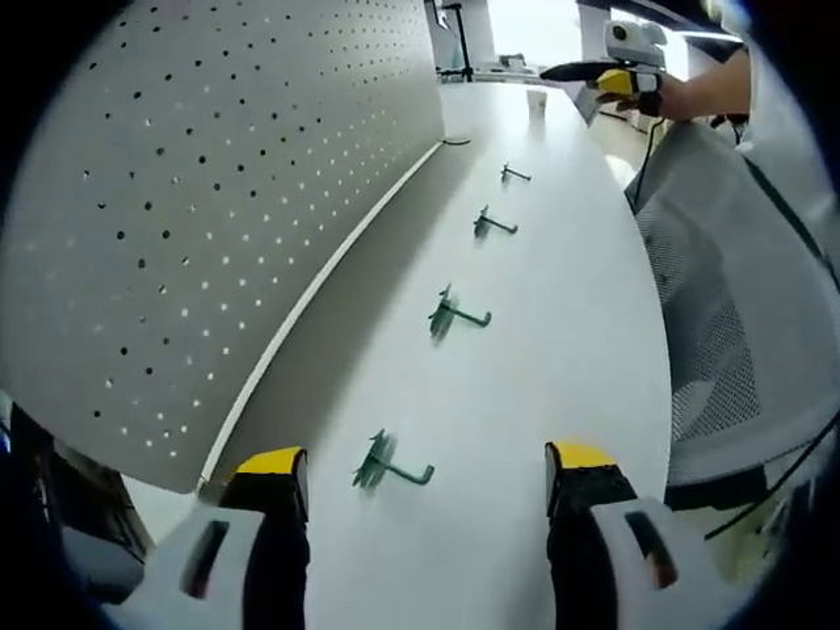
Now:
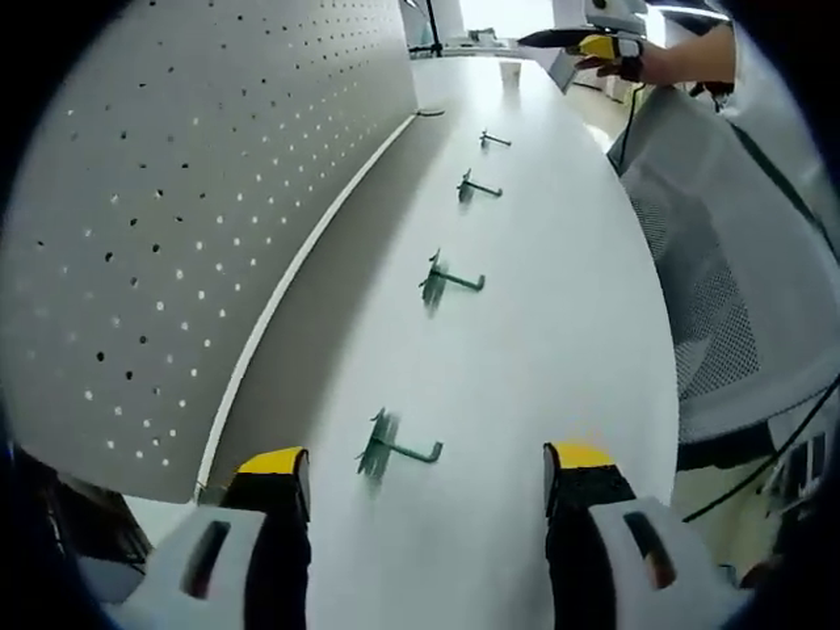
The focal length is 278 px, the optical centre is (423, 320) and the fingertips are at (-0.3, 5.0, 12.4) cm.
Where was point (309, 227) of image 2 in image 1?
[330, 251]
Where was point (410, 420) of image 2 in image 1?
[406, 441]
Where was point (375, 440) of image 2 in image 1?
[371, 458]
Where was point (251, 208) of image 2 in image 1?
[276, 228]
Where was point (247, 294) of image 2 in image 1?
[266, 311]
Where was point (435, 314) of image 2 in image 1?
[440, 345]
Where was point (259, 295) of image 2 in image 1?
[277, 312]
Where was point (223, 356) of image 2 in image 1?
[239, 365]
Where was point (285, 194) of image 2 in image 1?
[309, 218]
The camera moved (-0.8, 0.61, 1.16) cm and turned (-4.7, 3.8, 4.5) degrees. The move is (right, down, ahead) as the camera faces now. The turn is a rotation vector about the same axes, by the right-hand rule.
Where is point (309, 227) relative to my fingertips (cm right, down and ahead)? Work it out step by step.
Same point in image 1: (330, 251)
Lens distortion: small
Without the rotation = (330, 251) rotated by (4.7, -3.8, -4.5) degrees = (300, 233)
Shift in x = 300 - 309 = -9 px, too small to triangulate
Depth by eye ≈ 26.2 cm
Right of the camera ≈ -12.0 cm
Down from the camera ≈ -9.7 cm
Offset = (right, down, depth) - fingertips = (-12.0, -9.7, 26.2) - (-0.3, 5.0, 12.4) = (-11.7, -14.7, 13.8) cm
Is that point where the fingertips would close? no
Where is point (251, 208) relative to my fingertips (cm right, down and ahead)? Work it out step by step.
Same point in image 1: (276, 228)
Lens distortion: too large to triangulate
Depth by eye ≈ 18.2 cm
Right of the camera ≈ -14.1 cm
Down from the camera ≈ -9.2 cm
Offset = (right, down, depth) - fingertips = (-14.1, -9.2, 18.2) - (-0.3, 5.0, 12.4) = (-13.8, -14.2, 5.8) cm
Is that point where the fingertips would close? no
